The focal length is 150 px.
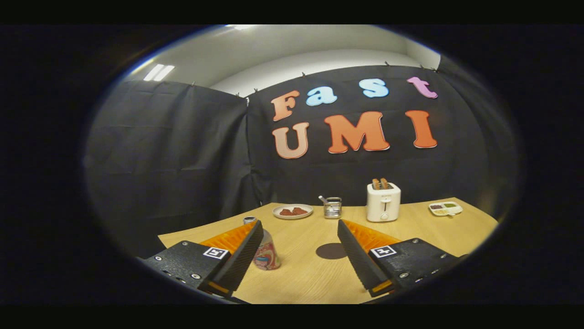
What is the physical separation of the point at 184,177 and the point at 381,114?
61.81 inches

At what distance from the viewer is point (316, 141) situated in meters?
1.107

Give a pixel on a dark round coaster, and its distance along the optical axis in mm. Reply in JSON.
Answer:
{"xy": [329, 251], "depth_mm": 383}

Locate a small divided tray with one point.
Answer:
[445,209]

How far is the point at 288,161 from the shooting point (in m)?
1.282

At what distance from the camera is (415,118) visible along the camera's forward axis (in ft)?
2.178

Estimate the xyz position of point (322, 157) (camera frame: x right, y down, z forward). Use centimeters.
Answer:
(19.4, -10.7, 107.8)

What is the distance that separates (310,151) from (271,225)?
71.4 cm

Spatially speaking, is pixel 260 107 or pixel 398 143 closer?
pixel 398 143

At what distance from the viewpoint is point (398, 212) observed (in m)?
0.459

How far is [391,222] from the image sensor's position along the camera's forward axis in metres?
0.477

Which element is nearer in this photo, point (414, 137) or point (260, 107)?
point (414, 137)

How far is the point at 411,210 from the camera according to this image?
518 mm

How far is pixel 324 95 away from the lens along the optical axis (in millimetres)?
1048

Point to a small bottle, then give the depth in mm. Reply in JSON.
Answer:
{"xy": [268, 256], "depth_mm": 292}

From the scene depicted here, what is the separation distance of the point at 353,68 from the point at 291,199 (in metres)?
1.407

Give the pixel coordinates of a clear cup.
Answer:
[332,208]

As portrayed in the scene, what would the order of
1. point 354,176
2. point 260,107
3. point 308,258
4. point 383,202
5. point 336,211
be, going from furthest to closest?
1. point 260,107
2. point 354,176
3. point 336,211
4. point 383,202
5. point 308,258

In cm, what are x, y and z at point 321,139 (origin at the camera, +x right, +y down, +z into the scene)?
(18.7, -26.5, 108.1)

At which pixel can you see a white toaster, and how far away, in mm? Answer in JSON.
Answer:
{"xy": [383, 202], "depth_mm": 494}

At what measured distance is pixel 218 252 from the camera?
0.070 m

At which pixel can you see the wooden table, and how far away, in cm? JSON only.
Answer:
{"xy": [301, 279], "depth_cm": 26.0}

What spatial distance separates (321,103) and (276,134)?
53.3cm
